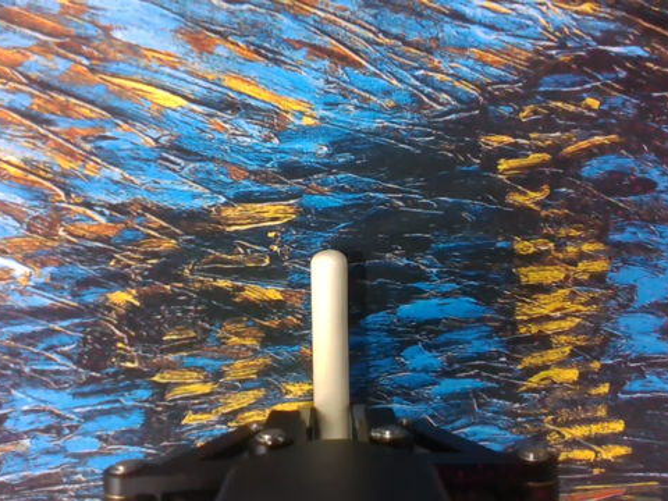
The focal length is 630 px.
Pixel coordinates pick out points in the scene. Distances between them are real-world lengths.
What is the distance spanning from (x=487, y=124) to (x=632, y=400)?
140 mm

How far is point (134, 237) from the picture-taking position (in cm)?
25.6

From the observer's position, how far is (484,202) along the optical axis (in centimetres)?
27.2

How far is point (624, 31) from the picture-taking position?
27.6 centimetres

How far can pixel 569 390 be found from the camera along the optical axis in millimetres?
279

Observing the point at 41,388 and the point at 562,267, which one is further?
the point at 562,267

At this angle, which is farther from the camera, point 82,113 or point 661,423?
point 661,423

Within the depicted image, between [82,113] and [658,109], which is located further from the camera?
[658,109]

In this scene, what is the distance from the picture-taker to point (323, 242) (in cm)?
26.5

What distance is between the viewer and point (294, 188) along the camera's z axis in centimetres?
26.3

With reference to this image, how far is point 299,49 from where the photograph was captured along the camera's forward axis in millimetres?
261

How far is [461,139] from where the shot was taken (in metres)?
0.27

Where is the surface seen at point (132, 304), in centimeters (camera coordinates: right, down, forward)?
(-8.1, 2.2, 25.7)

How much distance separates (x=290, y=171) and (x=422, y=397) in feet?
0.37

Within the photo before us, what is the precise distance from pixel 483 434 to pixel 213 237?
0.14 meters

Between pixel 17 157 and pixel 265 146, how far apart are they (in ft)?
0.32

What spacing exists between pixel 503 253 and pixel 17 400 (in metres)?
0.21

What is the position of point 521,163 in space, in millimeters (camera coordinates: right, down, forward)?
(82, -38, 274)

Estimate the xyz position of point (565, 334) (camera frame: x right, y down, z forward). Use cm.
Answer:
(10.3, 3.7, 27.8)

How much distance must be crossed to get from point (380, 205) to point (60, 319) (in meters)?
0.14

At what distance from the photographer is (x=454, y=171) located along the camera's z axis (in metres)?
0.27
